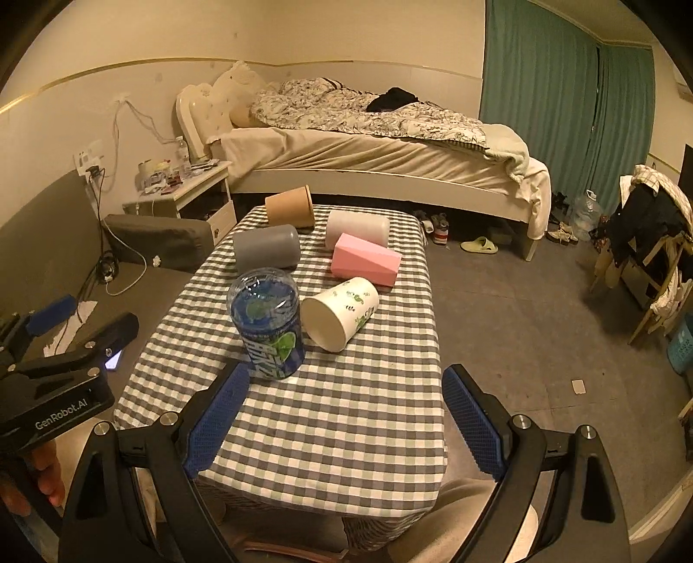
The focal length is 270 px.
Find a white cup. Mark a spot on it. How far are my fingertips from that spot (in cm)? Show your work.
Where the fingertips would meet: at (348, 364), depth ≈ 12.9 cm
White cup: at (333, 315), depth ≈ 28.0 cm
Forward = object depth - fingertip depth = 28.0 - 12.9 = 15.1 cm
Right of the fingertips ≈ -1.5 cm
Down from the fingertips ≈ -1.1 cm
Distance = sqrt(forward^2 + right^2 + down^2) = sqrt(15.1^2 + (-1.5)^2 + (-1.1)^2) = 15.2 cm
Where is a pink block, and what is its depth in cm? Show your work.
Pixel: (354, 259)
Edge pixels: (333, 253), (398, 270)
Size in pixels = sqrt((398 - 333)^2 + (270 - 253)^2) = 67 px
Physical size ≈ 9.6 cm
Depth = focal length * physical size / size in pixels = 270 * 9.6 / 67 = 38.7 cm
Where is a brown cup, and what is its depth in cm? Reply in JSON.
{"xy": [287, 208], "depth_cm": 48.1}
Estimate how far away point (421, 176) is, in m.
1.229
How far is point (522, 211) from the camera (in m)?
1.204
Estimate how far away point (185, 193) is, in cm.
92.7
